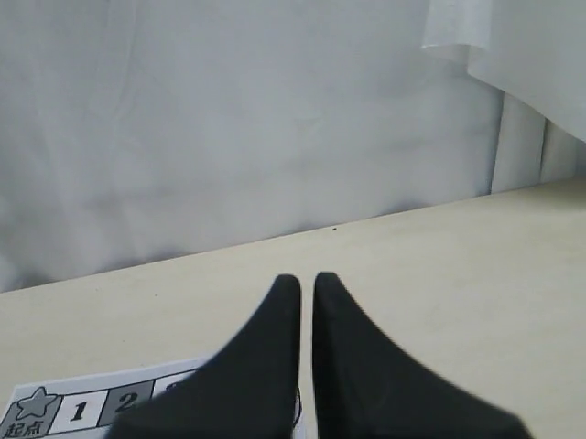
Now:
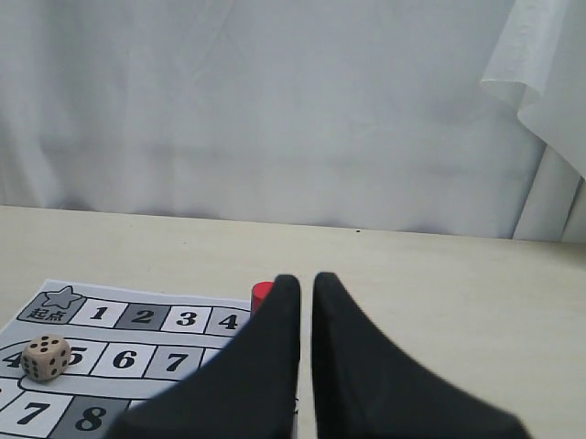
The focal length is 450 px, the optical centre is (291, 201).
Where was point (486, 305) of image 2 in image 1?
[481, 282]
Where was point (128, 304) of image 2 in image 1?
[108, 390]
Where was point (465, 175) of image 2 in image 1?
[429, 143]
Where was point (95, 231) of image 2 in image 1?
[59, 307]
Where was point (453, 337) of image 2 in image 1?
[455, 333]
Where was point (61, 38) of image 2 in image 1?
out of view
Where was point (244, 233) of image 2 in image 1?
[218, 264]
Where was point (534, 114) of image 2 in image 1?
[484, 65]
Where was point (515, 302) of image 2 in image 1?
[509, 270]
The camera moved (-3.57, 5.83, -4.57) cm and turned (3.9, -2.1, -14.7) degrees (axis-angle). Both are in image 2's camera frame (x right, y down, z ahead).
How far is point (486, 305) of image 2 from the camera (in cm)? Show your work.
Match in image 1: (481, 282)
Lens distortion: small
Corrected for the turn = (481, 282) rotated by (-3.9, 2.1, 14.7) degrees = (472, 365)
Disparity in y = 365 − 305 = 60 px
Pixels from centre = 365 − 201 = 164 px
Depth = (focal length × move down − pixels from centre × move ahead) ÷ disparity = (450 × 5.83 − 164 × (-4.57)) ÷ 60 = (2623.5 − (-749.48)) ÷ 60 = 3372.98 ÷ 60 = 56.2 cm
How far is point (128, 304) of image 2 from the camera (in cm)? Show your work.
Match in image 1: (108, 390)
Lens distortion: small
Corrected for the turn = (108, 390) rotated by (-3.9, 2.1, 14.7) degrees = (76, 371)
Disparity in y = 371 − 304 = 67 px
Pixels from centre = 371 − 201 = 170 px
Depth = (focal length × move down − pixels from centre × move ahead) ÷ disparity = (450 × 5.83 − 170 × (-4.57)) ÷ 67 = (2623.5 − (-776.9)) ÷ 67 = 3400.4 ÷ 67 = 50.8 cm
